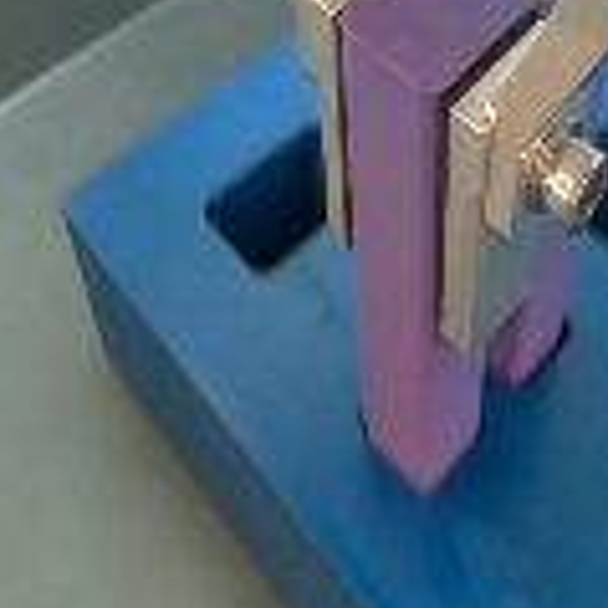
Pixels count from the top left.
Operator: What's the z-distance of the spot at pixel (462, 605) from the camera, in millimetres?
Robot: ~166 millimetres.
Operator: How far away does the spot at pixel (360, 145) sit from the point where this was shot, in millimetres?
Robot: ~135 millimetres.
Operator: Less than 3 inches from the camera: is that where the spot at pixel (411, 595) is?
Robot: No.
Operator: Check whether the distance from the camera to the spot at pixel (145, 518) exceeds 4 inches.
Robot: Yes.
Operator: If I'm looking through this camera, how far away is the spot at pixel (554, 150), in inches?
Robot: ~4.3 inches.
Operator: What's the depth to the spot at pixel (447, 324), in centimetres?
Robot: ~14.3 centimetres.
